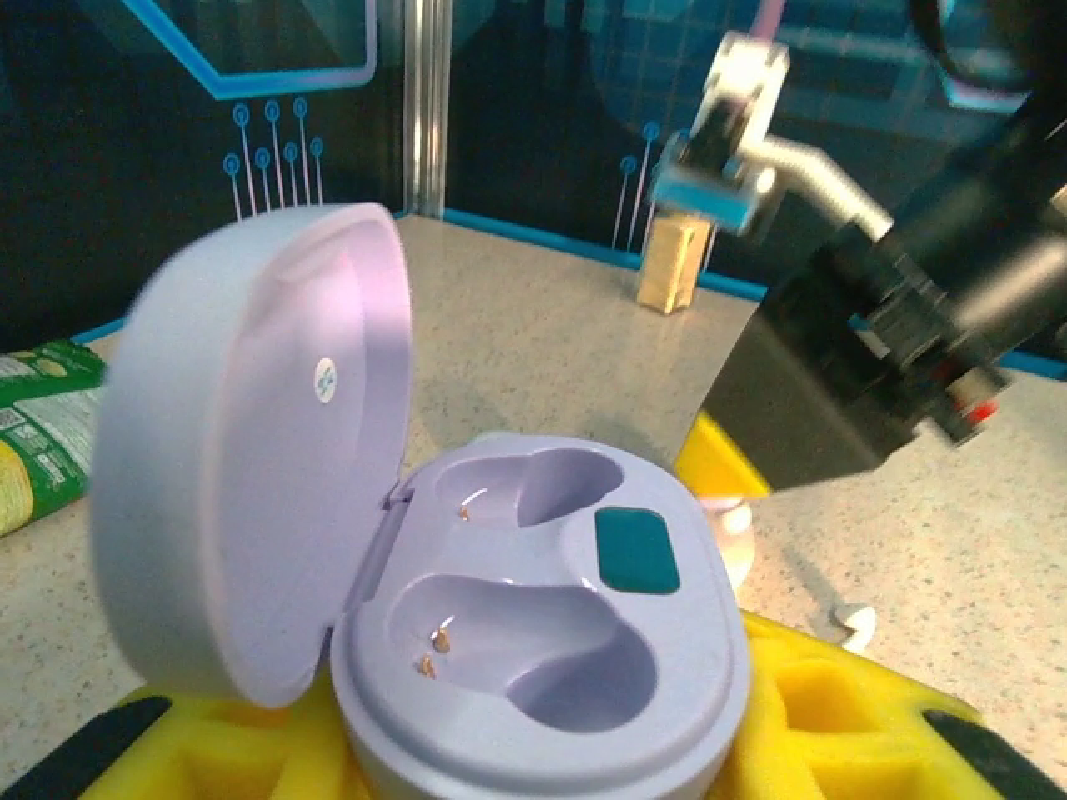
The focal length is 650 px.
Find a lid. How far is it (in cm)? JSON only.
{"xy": [250, 450], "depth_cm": 6.3}
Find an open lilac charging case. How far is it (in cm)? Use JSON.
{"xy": [559, 642], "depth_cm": 6.3}
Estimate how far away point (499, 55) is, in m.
0.72
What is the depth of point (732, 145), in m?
0.20
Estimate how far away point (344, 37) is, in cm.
64.2
